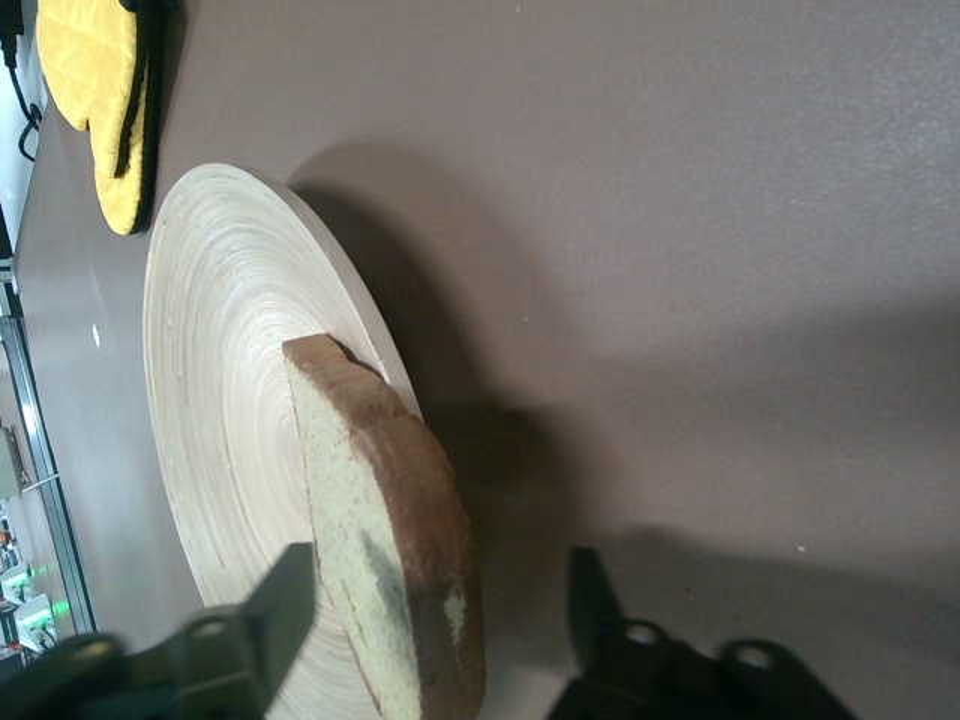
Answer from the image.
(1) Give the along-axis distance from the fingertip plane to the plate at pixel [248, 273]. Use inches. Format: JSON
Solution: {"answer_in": 5.6}
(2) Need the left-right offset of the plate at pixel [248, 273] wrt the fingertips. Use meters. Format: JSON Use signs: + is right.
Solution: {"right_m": -0.108}
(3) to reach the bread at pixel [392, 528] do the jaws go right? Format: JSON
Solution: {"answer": false}
